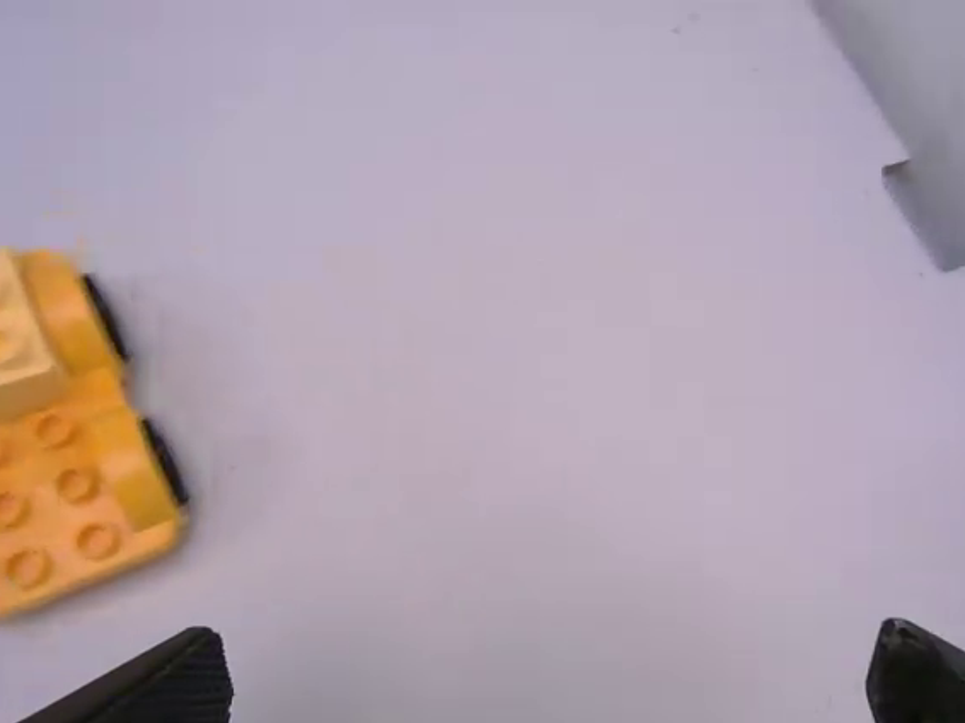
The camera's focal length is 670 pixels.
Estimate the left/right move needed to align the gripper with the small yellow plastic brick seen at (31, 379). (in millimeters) 127 millimeters to the left
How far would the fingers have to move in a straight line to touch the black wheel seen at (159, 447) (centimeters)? 14.4 centimeters
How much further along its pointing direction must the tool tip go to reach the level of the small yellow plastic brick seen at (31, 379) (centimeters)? 8.0 centimeters
